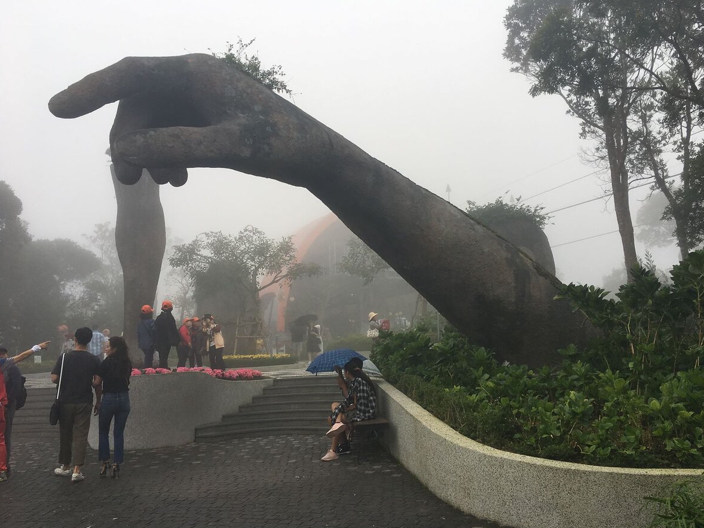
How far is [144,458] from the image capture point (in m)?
8.70

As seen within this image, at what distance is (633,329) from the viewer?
24.0 feet

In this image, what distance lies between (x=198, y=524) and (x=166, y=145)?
408cm

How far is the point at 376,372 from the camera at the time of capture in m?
9.59

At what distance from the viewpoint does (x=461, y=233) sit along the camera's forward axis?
7859 mm

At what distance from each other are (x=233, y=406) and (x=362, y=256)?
30.1 metres

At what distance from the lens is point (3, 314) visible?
3265cm

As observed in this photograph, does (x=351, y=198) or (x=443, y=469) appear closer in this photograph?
(x=443, y=469)

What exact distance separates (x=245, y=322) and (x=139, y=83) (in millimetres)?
23630

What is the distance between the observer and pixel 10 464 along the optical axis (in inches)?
335

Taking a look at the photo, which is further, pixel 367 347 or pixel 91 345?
pixel 367 347

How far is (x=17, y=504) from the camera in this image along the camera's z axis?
622 cm

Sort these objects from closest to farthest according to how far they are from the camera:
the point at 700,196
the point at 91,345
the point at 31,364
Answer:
the point at 91,345 < the point at 700,196 < the point at 31,364

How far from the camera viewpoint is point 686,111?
17658 mm

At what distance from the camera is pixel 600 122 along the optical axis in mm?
21755

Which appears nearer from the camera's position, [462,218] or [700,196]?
[462,218]

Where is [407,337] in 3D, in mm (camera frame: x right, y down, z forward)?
(1018, 1353, 10746)

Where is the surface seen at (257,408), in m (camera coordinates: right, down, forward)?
(-1.83, 2.78, 11.28)

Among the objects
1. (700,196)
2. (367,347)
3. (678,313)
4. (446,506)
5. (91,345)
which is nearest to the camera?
(446,506)

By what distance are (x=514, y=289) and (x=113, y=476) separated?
18.8ft

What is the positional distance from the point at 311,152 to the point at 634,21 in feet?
33.6

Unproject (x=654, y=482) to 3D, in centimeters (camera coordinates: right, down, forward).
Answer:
(220, 159, 425)

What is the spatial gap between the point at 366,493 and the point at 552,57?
40.0 ft
